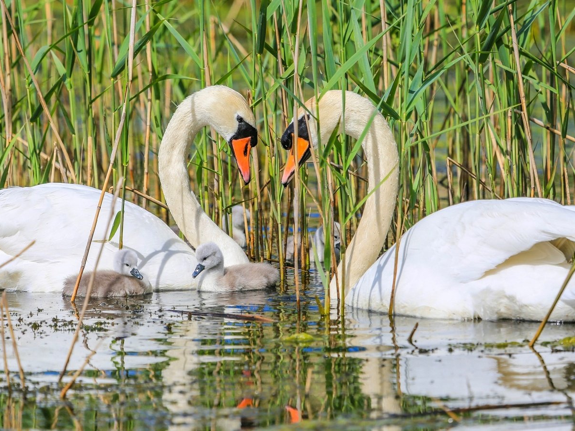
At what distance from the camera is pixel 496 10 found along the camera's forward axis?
12.0 m

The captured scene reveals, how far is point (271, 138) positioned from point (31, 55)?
8455 mm

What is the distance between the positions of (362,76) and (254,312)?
2.59m

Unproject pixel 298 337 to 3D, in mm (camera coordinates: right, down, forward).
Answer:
(56, 633, 10767)

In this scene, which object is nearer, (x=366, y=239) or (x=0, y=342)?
(x=0, y=342)

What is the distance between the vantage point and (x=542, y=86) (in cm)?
1340

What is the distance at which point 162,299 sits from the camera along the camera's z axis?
13969 millimetres

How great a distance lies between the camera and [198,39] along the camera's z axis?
18.8 metres

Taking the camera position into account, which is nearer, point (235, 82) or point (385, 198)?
point (385, 198)

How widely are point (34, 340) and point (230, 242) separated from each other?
457 cm

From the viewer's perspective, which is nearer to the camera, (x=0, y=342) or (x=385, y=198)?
(x=0, y=342)

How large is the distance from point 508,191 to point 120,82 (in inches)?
155

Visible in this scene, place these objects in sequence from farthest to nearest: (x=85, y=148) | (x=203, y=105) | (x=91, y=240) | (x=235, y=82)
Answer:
(x=235, y=82)
(x=85, y=148)
(x=203, y=105)
(x=91, y=240)

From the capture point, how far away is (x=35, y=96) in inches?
761

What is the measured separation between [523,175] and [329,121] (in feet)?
10.8

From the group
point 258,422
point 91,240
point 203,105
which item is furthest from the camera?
point 203,105

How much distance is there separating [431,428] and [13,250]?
7.28 m

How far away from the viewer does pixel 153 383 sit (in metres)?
9.03

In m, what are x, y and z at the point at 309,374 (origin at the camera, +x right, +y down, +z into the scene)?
(0.10, 0.71, 9.27)

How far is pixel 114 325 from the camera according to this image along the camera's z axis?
11.9m

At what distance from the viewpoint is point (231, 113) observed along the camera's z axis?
14.9 meters

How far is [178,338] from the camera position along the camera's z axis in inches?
434

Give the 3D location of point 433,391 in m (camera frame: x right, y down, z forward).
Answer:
(0.61, 0.73, 8.66)
